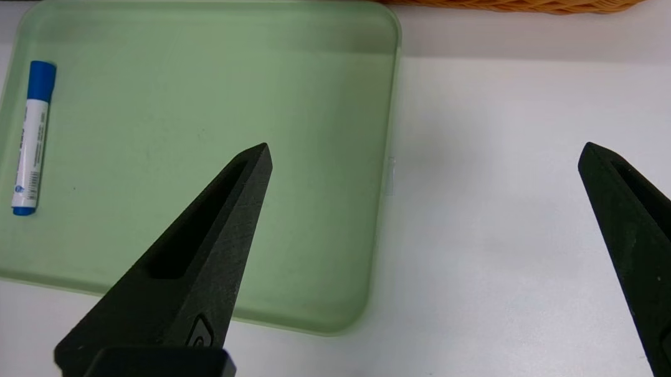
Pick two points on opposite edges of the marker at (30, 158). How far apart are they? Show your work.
Physical size ~ 14.5 cm
Endpoints: (23, 215), (44, 61)
Size in the image = sqrt((44 - 23)**2 + (215 - 61)**2) = 155 px
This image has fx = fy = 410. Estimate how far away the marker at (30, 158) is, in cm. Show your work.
Distance from the camera = focal length * physical size / size in the image = 410 * 14.5 / 155 = 38.4 cm
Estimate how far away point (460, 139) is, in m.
0.32
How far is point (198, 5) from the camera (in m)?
0.37
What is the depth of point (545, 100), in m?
0.31
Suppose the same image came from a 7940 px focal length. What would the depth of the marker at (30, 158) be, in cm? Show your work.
Distance from the camera = focal length * physical size / size in the image = 7940 * 14.5 / 155 = 742.8 cm
